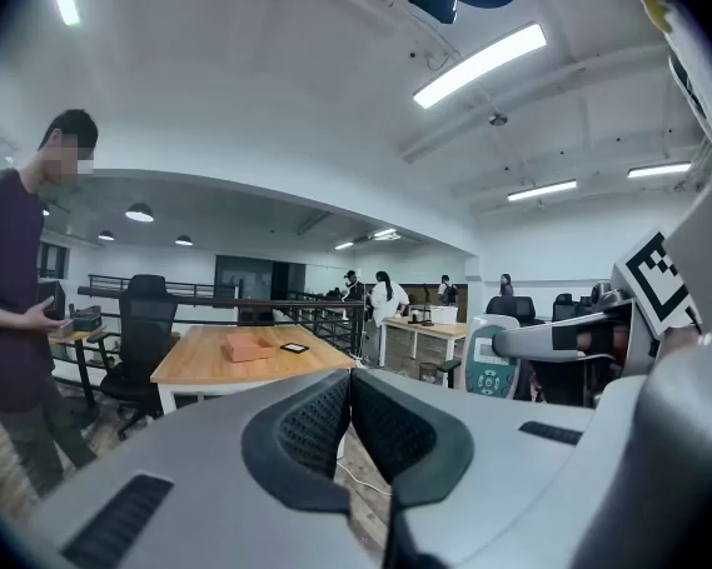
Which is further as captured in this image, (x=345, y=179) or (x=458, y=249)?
(x=458, y=249)

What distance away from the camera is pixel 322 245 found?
23.397 ft

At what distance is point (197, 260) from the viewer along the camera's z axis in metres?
5.194

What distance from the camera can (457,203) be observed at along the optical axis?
12.831ft

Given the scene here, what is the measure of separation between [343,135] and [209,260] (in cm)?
587.4

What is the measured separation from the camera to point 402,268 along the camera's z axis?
6.126 meters

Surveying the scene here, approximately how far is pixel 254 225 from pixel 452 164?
237.29 inches

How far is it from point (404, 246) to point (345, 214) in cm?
407.3

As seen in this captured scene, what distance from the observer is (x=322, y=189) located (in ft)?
7.087

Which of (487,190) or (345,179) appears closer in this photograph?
(345,179)

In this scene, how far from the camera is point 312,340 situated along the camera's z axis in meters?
1.470

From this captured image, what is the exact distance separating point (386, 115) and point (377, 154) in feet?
2.025

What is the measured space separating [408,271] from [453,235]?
236.2cm

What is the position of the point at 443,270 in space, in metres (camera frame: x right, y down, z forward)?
(2.535, -0.392, 5.186)

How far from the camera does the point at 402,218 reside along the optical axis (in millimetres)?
2876

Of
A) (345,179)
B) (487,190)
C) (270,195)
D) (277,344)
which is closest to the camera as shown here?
(277,344)

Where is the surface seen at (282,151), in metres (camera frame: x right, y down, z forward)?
(-0.875, -1.581, 1.875)

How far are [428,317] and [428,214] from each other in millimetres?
1883

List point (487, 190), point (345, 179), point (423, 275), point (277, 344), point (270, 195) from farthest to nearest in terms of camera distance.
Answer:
1. point (423, 275)
2. point (487, 190)
3. point (345, 179)
4. point (270, 195)
5. point (277, 344)

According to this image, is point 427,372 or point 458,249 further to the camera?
point 458,249

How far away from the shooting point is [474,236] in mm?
4330

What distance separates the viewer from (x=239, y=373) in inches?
32.33

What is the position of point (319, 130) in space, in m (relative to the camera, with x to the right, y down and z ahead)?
(-0.487, -2.099, 2.110)
